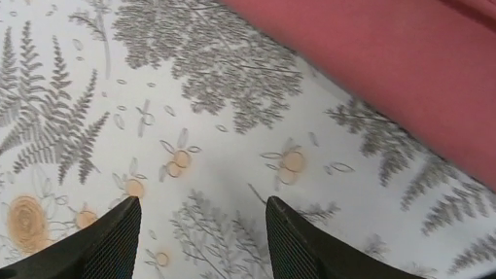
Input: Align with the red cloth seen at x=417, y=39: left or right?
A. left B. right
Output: B
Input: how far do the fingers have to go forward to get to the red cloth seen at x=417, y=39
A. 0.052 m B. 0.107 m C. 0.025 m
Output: A
